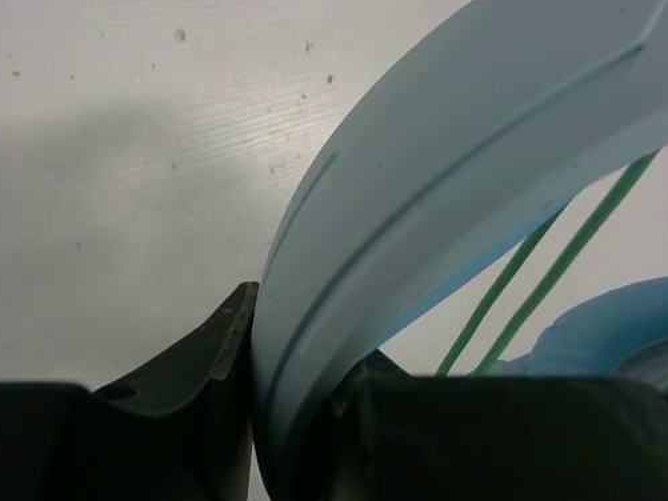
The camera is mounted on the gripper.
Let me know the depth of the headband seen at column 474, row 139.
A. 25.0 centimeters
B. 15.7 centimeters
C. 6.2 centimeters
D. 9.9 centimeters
C
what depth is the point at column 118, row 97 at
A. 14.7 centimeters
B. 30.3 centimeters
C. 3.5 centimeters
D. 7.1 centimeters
B
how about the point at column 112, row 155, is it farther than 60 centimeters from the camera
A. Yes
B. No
B
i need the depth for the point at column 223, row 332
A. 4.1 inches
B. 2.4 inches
A
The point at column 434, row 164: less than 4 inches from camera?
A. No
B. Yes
B
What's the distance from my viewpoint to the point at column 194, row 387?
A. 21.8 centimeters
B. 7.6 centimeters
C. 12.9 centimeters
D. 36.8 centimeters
B
